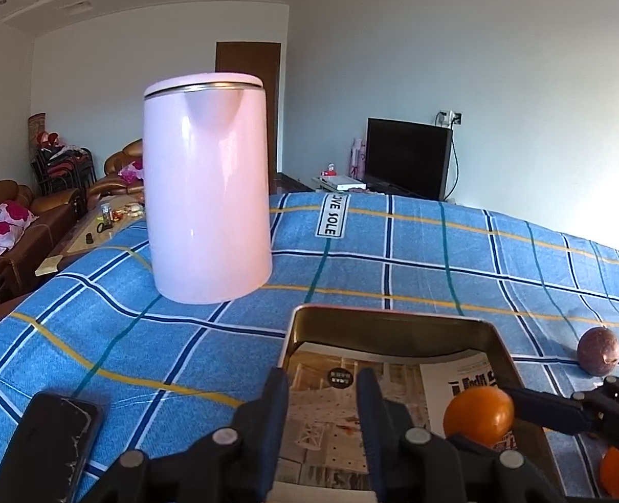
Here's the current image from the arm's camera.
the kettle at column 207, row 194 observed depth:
10.3 inches
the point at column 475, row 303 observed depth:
11.9 inches
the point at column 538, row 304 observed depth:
12.1 inches
